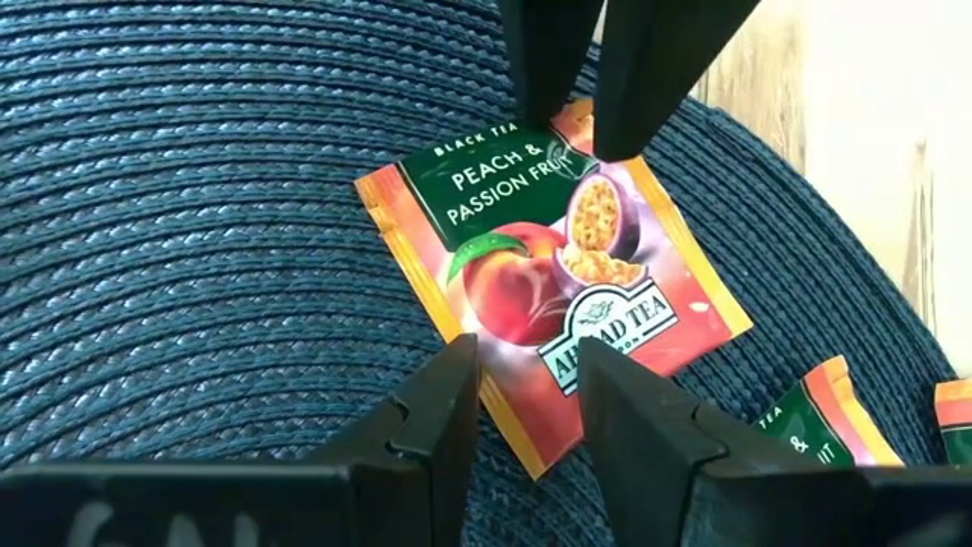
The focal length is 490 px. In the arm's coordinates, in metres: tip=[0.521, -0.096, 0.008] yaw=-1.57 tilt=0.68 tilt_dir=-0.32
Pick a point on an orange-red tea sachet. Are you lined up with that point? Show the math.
Orange-red tea sachet: pixel (562, 260)
Spot straight below the gripper: (535, 363)
Gap right in the picture ≈ 0.004 m
Gap up in the picture ≈ 0.021 m
Picture right, in the arm's axes = (cos(yaw), sin(yaw)) = (cos(-1.57), sin(-1.57)) = (0.001, -1.000)
Picture up, in the arm's axes = (-sin(yaw), cos(yaw)) = (1.000, 0.001)
Move = gap right * picture right + gap up * picture up = 0.004 * (0.001, -1.000) + 0.021 * (1.000, 0.001) = (0.021, -0.004) m
Target = tip + move = (0.521, -0.096) + (0.021, -0.004) = (0.542, -0.100) m
Distance to move = sqrt(0.021^2 + (-0.004)^2) = 0.021 m
Lined up (within 0.02 m)? 0.021 >= 0.02, so no
